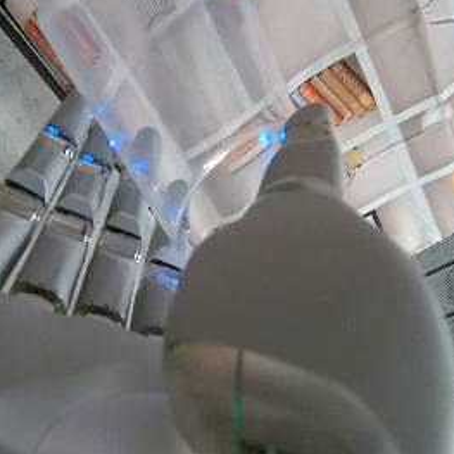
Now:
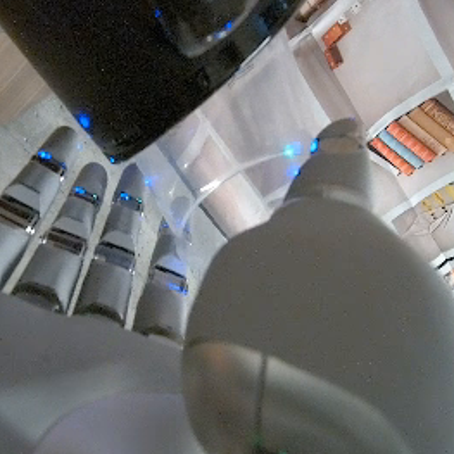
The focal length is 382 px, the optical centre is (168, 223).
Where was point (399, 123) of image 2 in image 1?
[310, 84]
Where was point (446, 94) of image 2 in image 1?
[353, 57]
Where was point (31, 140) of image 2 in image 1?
out of view
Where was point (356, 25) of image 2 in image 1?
out of view
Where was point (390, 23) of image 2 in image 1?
out of view
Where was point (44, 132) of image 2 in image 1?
out of view
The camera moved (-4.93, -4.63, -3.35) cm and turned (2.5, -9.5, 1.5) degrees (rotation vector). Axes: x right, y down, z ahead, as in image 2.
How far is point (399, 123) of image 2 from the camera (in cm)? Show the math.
Match in image 1: (310, 84)
Lens distortion: small, but non-square pixels can throw off triangulation
Depth by eye: about 68.1 cm
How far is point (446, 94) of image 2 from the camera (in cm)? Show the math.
Match in image 1: (353, 57)
Lens distortion: small, but non-square pixels can throw off triangulation
Depth by eye: about 64.9 cm
